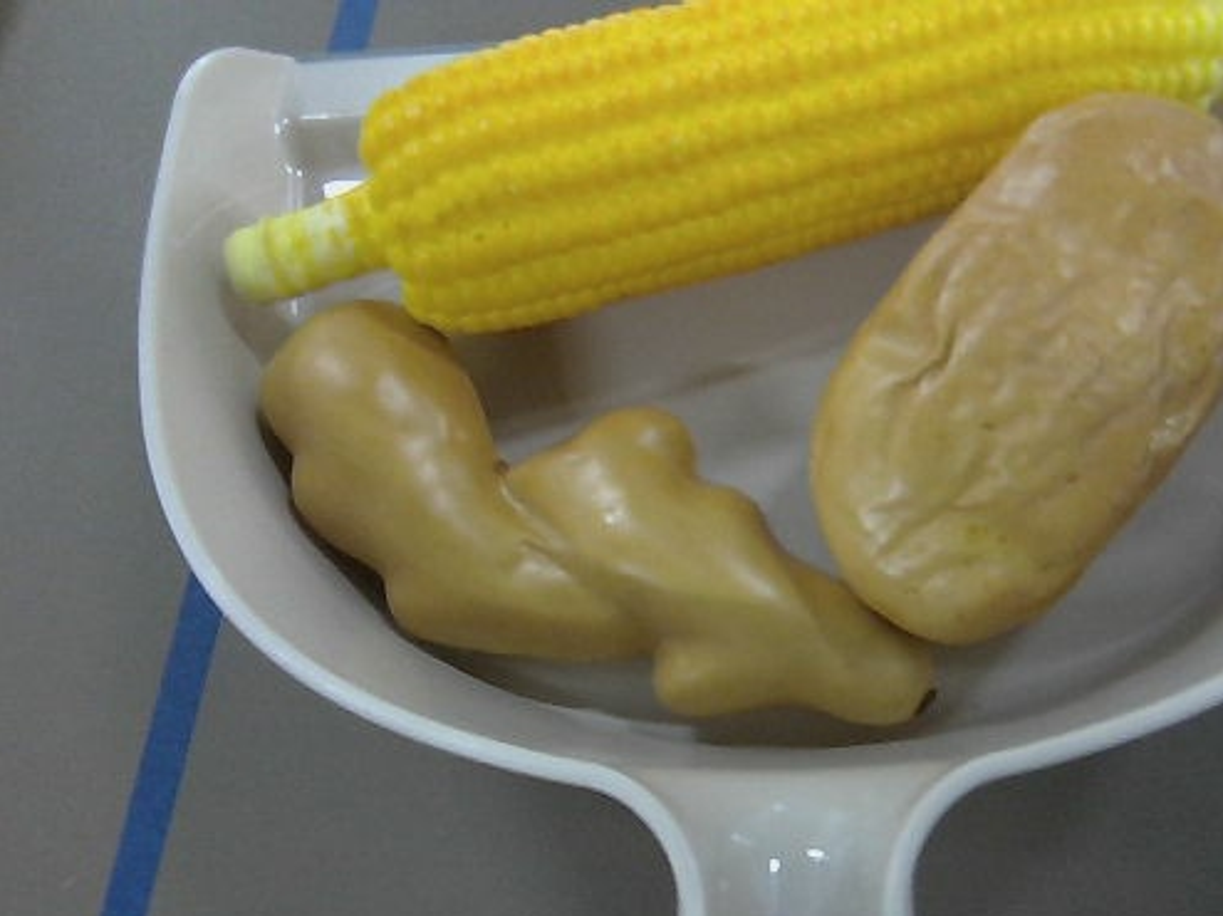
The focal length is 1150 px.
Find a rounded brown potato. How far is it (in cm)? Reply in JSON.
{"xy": [1038, 370], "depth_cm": 16.0}
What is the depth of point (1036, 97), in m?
0.185
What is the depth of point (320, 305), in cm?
21.2
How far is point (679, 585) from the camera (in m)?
0.181
